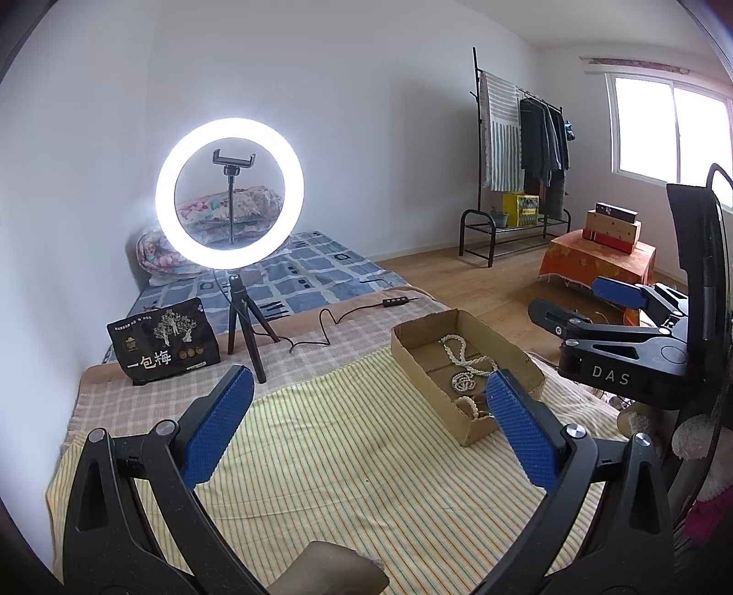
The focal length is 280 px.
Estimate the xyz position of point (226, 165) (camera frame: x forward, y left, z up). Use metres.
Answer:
(0.380, 0.226, 0.197)

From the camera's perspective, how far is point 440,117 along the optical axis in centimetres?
187.6

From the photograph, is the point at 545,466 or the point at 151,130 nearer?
the point at 545,466

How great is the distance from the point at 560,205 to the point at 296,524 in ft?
9.243

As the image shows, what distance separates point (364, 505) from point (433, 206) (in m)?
2.146

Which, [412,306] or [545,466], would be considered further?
[412,306]

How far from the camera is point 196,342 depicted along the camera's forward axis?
1.628ft

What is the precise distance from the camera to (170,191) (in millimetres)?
350

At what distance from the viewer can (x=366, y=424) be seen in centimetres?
39.1

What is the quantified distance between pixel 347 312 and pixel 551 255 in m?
1.445

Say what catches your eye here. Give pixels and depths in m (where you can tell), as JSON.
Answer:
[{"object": "necklace", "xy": [461, 362]}, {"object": "box", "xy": [518, 355], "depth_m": 0.433}]

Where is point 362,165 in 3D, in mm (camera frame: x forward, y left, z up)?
(1774, 36, 825)

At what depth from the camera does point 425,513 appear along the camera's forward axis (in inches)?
9.85

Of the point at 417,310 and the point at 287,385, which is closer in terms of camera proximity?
the point at 287,385

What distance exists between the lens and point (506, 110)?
1.676 meters

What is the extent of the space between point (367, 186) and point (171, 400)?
173.9cm

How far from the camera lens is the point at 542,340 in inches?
42.06

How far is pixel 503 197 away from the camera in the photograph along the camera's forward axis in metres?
2.070
